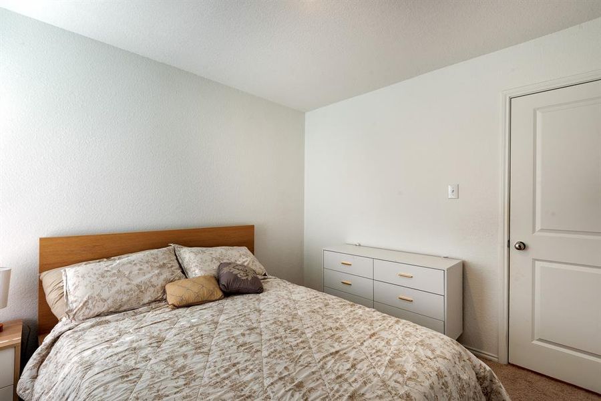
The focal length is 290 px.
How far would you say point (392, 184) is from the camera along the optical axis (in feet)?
9.14

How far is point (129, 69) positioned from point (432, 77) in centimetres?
251

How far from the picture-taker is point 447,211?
2434 mm

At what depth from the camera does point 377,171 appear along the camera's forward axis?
9.54ft

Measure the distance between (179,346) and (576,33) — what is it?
9.85 ft

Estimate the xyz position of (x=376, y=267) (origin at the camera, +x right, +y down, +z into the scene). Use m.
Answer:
(0.67, 0.58, 2.49)

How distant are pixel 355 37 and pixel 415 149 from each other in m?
1.14

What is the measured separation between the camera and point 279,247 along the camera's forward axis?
332 centimetres

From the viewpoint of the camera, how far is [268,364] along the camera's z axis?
1.17m

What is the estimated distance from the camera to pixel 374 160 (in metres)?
2.93

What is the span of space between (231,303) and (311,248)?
1.76 metres

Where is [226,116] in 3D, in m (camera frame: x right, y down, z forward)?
(-0.73, -0.83, 2.84)

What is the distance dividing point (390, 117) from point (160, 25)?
2048 mm

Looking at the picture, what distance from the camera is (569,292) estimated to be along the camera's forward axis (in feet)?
6.26

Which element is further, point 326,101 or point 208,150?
point 326,101

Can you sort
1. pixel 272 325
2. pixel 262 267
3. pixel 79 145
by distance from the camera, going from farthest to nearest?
pixel 262 267 → pixel 79 145 → pixel 272 325

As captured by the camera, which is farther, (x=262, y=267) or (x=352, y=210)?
(x=352, y=210)

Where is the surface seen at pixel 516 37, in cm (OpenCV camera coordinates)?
(151, -114, 199)

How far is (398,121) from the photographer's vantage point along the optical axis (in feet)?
8.98

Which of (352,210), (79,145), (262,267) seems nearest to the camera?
(79,145)

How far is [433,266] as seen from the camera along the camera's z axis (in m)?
2.16

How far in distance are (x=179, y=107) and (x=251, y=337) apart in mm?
2021

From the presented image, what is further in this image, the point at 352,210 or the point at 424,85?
the point at 352,210
